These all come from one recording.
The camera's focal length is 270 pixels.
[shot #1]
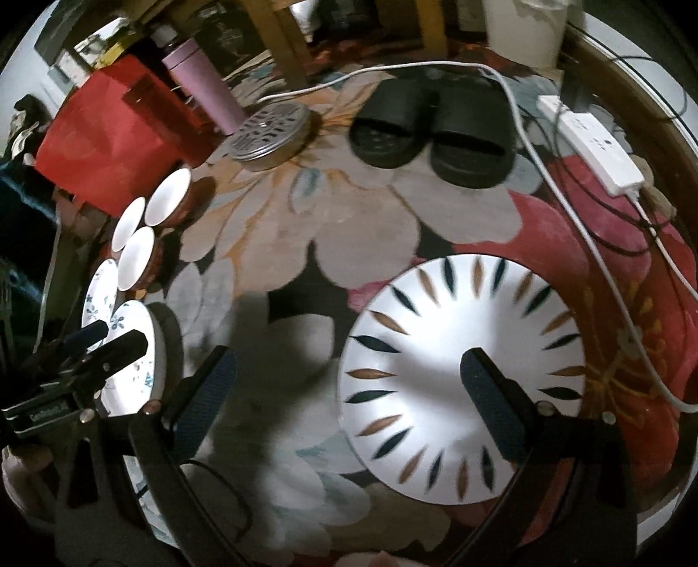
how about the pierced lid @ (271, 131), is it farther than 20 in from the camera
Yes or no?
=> no
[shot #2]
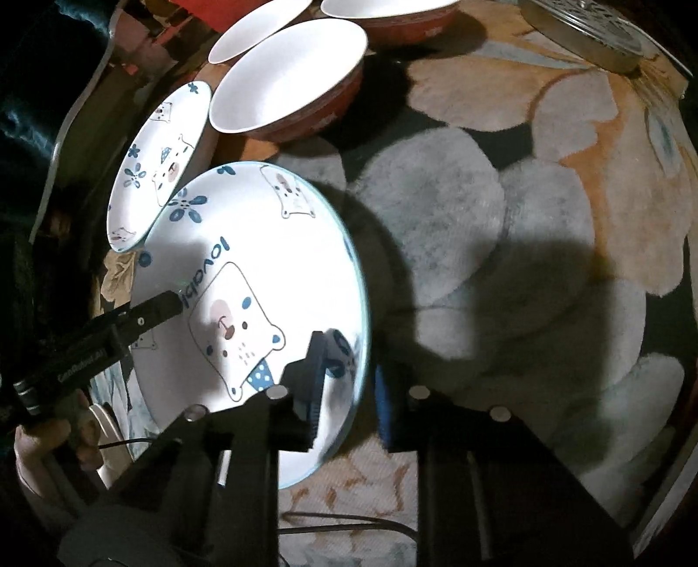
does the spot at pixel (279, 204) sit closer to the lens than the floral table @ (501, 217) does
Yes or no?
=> no
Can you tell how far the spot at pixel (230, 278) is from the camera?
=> Looks like 6.2 in.
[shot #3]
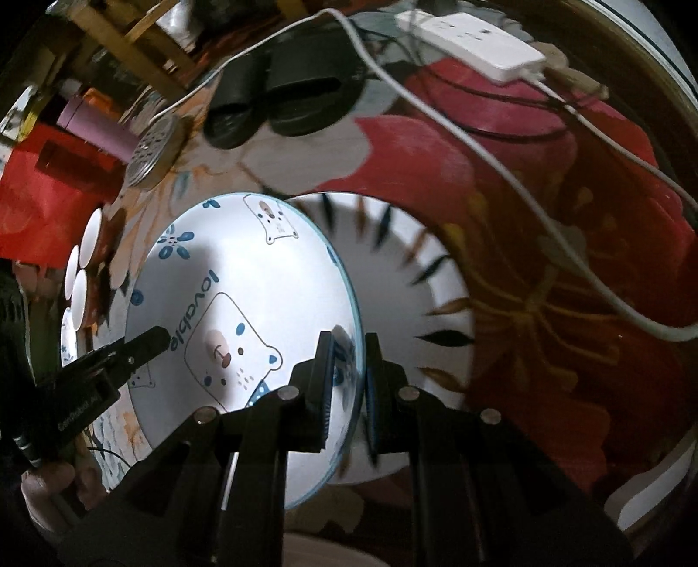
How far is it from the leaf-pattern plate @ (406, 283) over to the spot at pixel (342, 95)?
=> The distance is about 7.3 in.
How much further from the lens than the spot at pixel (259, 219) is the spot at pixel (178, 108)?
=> The gap is 9.1 in.
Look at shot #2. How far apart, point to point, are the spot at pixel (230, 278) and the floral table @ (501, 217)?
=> Around 6.2 in.
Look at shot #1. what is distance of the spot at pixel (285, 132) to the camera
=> 12.7 in.
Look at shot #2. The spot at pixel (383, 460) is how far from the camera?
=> I'd estimate 4.6 in.
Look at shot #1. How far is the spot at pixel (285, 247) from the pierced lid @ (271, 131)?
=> Just about 7.3 in.
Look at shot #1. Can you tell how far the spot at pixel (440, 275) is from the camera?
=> I'd estimate 8.3 in.
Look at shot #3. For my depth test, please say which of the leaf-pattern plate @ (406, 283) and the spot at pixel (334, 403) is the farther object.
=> Probably the leaf-pattern plate @ (406, 283).
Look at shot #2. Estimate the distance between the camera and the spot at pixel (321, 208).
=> The depth is 4.3 in.
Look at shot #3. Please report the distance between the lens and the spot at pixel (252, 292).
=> The camera is 5.9 in from the spot at pixel (252, 292).
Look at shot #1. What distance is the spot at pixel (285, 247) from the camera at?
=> Looks like 11.6 in.
